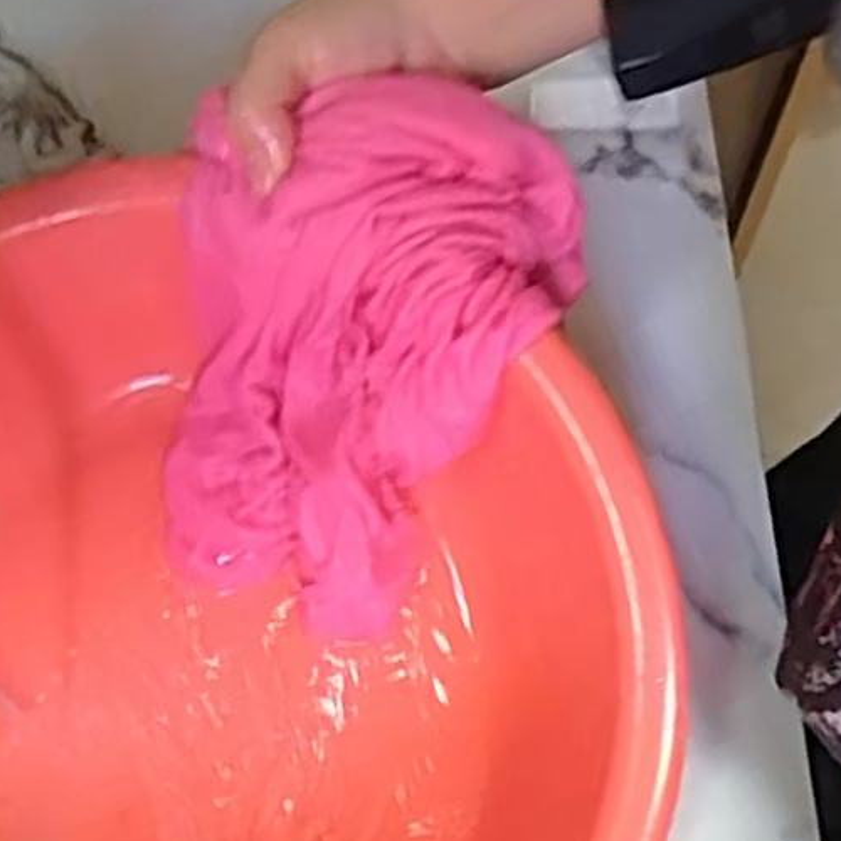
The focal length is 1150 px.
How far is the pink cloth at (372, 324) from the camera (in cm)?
44.7
